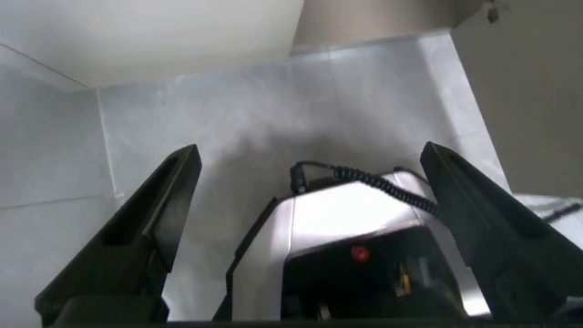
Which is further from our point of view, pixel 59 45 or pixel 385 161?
pixel 385 161

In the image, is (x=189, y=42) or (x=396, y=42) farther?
(x=396, y=42)

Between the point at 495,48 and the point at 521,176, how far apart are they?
0.893ft

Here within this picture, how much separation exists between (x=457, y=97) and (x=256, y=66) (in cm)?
54.1

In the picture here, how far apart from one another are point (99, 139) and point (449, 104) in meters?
0.869

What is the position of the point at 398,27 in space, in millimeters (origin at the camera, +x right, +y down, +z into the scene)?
(233, -299, 627)

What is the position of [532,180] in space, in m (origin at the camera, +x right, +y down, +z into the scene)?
(0.498, 0.028, 0.595)

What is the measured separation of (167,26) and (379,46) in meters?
0.554

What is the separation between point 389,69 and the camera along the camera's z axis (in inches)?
30.33

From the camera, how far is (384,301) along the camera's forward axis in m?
0.522

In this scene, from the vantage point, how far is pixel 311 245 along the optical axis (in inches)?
19.12

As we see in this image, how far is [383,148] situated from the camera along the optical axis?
76.0 cm

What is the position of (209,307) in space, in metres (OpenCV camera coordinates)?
(-0.194, 0.341, 0.713)

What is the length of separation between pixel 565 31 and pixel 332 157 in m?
0.471

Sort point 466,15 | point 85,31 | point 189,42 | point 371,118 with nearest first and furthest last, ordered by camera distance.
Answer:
point 85,31 < point 189,42 < point 466,15 < point 371,118

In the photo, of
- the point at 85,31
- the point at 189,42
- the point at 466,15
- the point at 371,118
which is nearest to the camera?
the point at 85,31

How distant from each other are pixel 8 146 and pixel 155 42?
0.824ft

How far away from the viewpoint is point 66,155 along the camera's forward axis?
20.97 inches

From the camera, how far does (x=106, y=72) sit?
0.518 meters

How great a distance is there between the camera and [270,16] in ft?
1.454

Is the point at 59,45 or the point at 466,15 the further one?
the point at 466,15

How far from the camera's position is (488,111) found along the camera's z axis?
0.636 meters

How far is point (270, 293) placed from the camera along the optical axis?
0.474 meters
